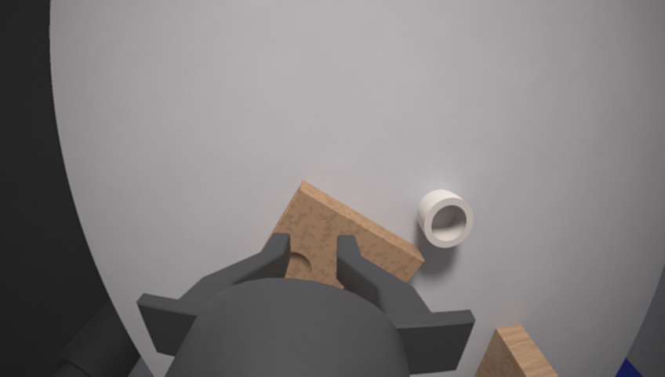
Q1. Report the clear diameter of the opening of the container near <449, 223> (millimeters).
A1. 23

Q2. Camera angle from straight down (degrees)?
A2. 16

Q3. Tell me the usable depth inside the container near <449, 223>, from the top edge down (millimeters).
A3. 18

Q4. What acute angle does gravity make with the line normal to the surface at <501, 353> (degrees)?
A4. 90

